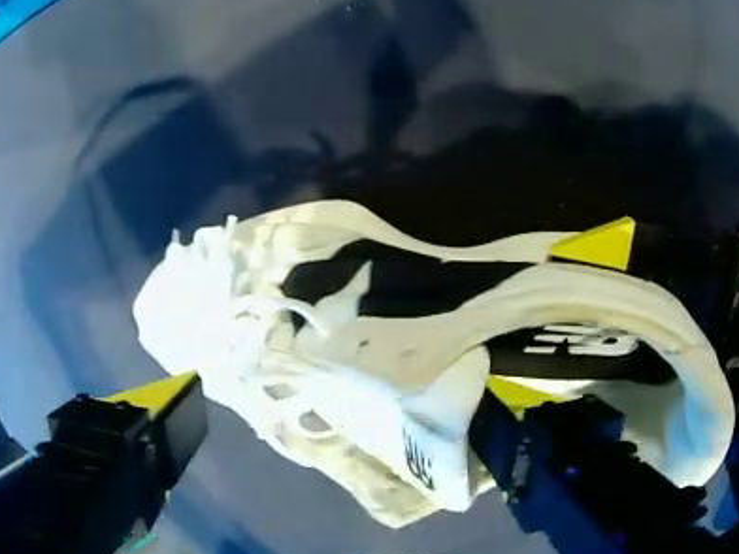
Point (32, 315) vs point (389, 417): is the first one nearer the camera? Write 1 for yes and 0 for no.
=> 0
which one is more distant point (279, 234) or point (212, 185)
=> point (212, 185)
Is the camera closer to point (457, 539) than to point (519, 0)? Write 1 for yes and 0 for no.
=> 0
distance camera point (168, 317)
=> 183mm
